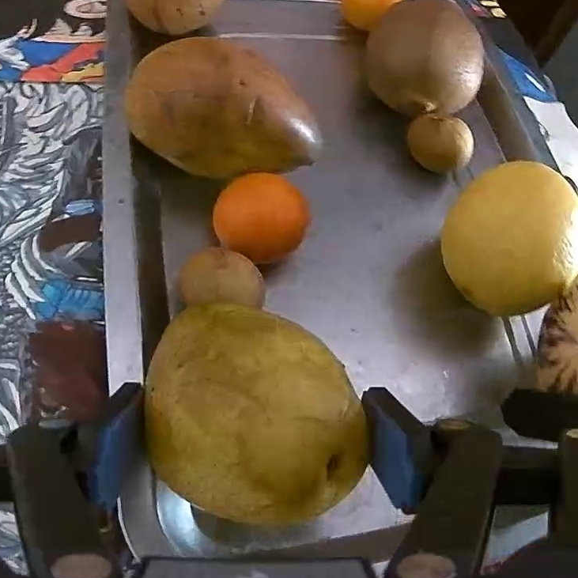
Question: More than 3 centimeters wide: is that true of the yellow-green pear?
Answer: Yes.

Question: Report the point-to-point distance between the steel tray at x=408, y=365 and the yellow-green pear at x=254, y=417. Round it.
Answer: ~10 centimeters.

